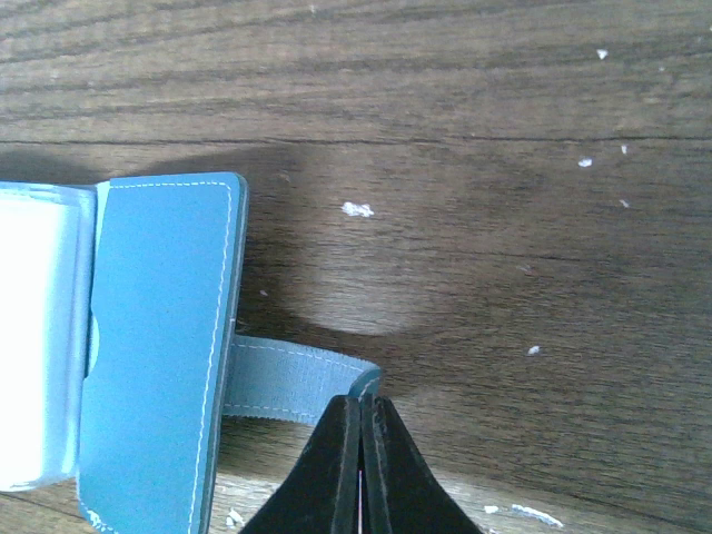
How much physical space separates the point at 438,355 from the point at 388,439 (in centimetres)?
5.3

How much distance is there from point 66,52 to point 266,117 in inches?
3.51

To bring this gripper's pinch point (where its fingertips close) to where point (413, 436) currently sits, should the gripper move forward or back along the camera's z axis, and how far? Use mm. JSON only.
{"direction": "forward", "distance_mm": 27}

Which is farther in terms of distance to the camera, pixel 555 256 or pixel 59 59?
pixel 59 59

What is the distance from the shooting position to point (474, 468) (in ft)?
0.39

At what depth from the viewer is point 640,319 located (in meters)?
0.11

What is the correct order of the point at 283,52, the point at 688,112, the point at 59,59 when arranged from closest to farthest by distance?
the point at 688,112
the point at 283,52
the point at 59,59

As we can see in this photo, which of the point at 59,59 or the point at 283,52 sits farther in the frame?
the point at 59,59

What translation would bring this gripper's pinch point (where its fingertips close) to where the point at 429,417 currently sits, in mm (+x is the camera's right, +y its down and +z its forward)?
(20, 8, 26)

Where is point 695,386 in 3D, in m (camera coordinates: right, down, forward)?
(0.082, 0.029, 0.103)

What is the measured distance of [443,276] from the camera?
4.73 inches

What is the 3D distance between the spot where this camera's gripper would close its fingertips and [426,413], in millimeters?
33

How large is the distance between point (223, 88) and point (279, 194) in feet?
0.13

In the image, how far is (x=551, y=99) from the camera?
11.2 cm

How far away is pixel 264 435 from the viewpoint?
0.446ft

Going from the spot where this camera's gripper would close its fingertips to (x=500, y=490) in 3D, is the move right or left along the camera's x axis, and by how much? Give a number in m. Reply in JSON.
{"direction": "right", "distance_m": 0.038}

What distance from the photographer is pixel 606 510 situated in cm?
10.8

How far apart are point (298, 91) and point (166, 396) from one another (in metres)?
0.10

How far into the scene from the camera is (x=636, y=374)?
0.11m

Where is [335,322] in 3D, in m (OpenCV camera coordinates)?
(-0.005, 0.016, 0.129)

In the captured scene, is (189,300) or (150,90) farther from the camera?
(150,90)

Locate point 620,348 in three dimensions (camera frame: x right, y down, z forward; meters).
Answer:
(0.067, 0.020, 0.108)

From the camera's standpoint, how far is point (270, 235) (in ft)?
0.44

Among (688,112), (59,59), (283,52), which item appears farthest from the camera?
(59,59)

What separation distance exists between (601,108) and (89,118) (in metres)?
0.17

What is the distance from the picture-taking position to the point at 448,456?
120mm

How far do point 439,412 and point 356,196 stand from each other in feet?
0.21
